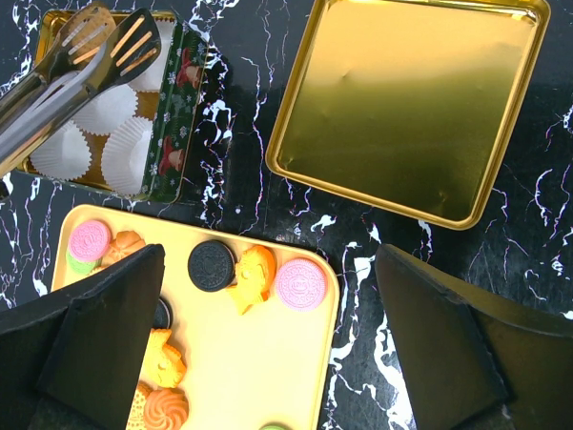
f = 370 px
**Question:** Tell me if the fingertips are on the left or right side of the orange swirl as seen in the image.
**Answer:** right

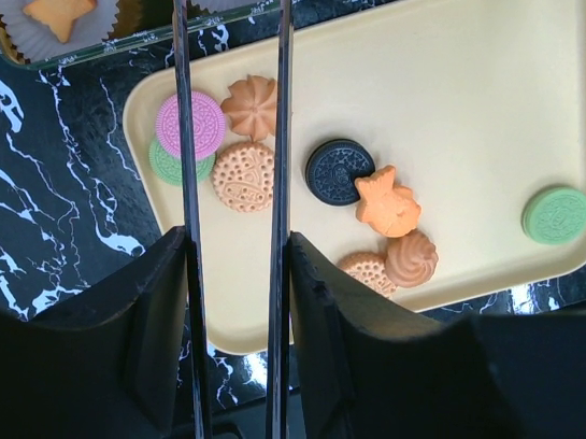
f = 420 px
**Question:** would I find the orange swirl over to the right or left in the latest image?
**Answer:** right

